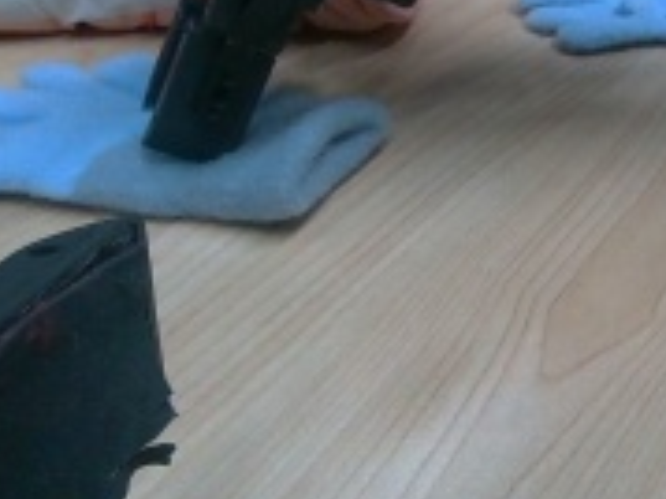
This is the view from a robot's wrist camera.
> What's the depth to the light blue glove at pixel (61, 132)?
A: 428 mm B: 254 mm
B
> Work out which of the spot at (422, 232) and the spot at (247, 351) is closer to the camera.
A: the spot at (422, 232) B: the spot at (247, 351)
B
> Is it the case that the spot at (645, 57) is closer to the camera than the spot at (530, 422)?
A: No B: Yes
A
